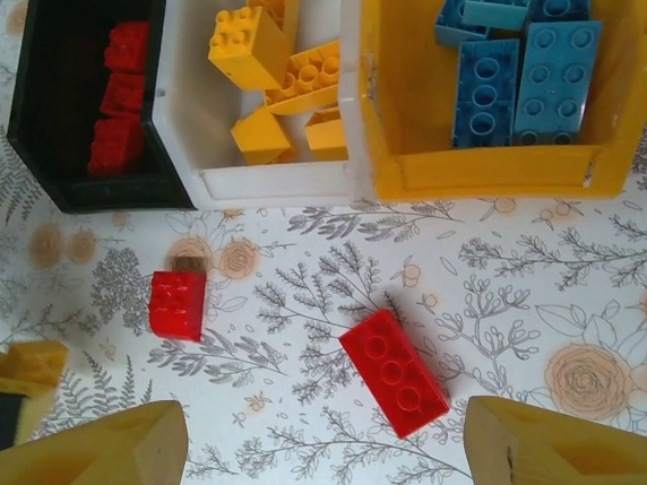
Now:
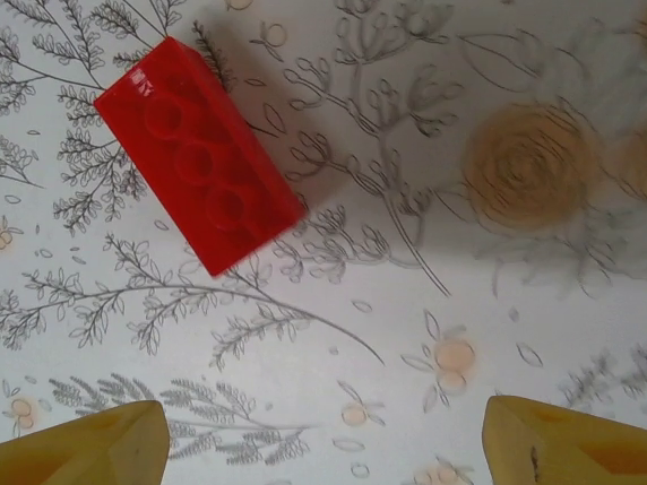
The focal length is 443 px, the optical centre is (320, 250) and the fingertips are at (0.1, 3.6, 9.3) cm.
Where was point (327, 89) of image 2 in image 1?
[460, 330]
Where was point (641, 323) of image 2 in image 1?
out of view
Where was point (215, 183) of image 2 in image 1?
[402, 384]
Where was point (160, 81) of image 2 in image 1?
[374, 330]
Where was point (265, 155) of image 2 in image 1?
[426, 367]
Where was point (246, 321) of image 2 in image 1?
[409, 469]
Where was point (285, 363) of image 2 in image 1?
out of view
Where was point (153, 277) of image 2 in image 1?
[350, 435]
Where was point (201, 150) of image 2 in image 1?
[395, 365]
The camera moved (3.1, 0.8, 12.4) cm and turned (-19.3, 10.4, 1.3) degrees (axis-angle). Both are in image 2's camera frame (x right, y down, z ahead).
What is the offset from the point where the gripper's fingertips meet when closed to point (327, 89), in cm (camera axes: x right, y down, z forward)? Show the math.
Same point in image 1: (460, 330)
Lens distortion: small
Corrected for the turn = (460, 330) rotated by (19.3, -10.4, -1.3) degrees = (375, 177)
Disparity in y = 177 - 89 = 88 px
Pixels from centre = 177 - 250 = -73 px
Depth = (focal length · move down - pixels from centre · move ahead) / disparity = (443 · 0.8 - (-73) · 12.4) / 88 = (354.4 - (-905.2)) / 88 = 1259.6 / 88 = 14.3 cm
Right of the camera = (x - centre x) · depth / focal length = (327 - 320) · 14.3 / 443 = 0.2 cm
Down from the camera = (y - centre y) · depth / focal length = (89 - 250) · 14.3 / 443 = -5.2 cm
From the fingertips = (right, down, depth) - fingertips = (0.2, -5.2, 14.3) - (0.1, 3.6, 9.3) = (0.1, -8.8, 5.0) cm
Would the fingertips close on that exact spot? no
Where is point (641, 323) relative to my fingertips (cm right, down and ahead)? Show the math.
Same point in image 1: out of view, so can't triangulate
Depth by eye ≈ 13.9 cm
Right of the camera = (x - centre x) · depth / focal length = (641 - 320) · 13.9 / 443 = 10.1 cm
Down from the camera = (y - centre y) · depth / focal length = (323 - 250) · 13.9 / 443 = 2.3 cm
From the fingertips = (right, down, depth) - fingertips = (10.1, 2.3, 13.9) - (0.1, 3.6, 9.3) = (10.0, -1.3, 4.6) cm
Would the fingertips close on that exact spot? no
